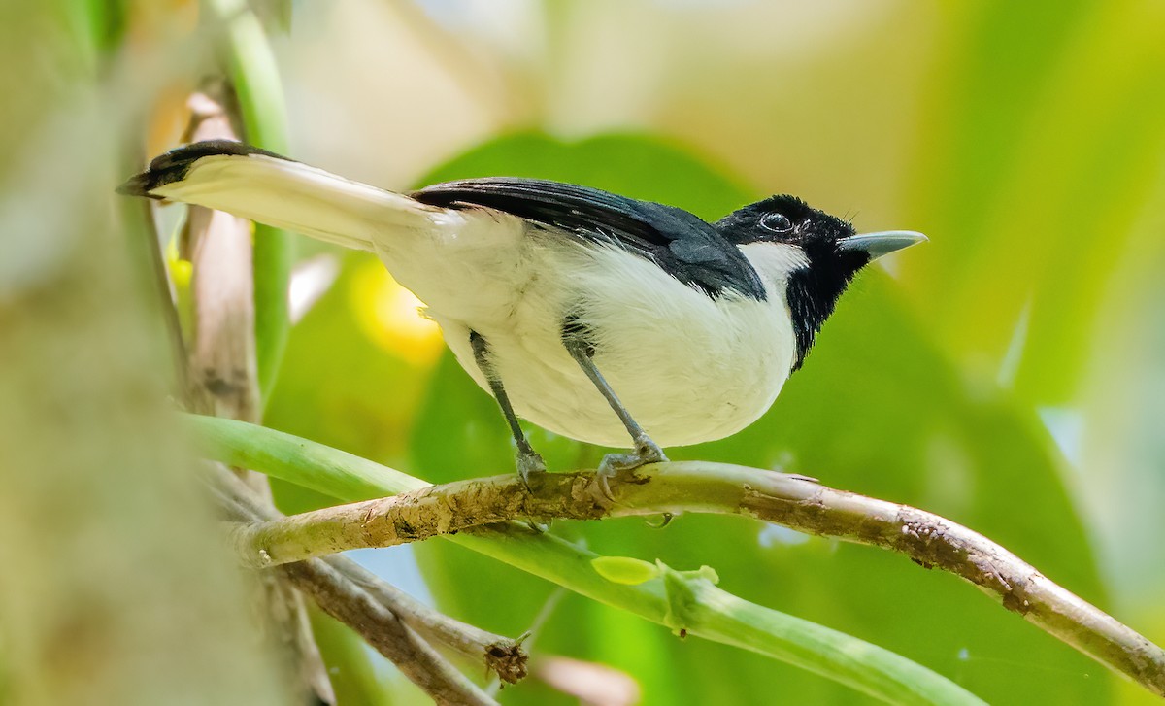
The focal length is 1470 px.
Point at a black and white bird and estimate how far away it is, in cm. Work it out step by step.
Position in the image: (575, 286)
Edge pixels: (126, 187), (808, 345)
Span in the image = √((808 − 126)² + (345 − 187)²) = 700 px
Actual span ≈ 12.9 cm
Depth = focal length × actual span / span in the image = 1470 × 12.9 / 700 = 27.1 cm
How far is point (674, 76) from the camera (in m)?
0.350
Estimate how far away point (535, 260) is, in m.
0.271
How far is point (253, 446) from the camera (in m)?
0.286
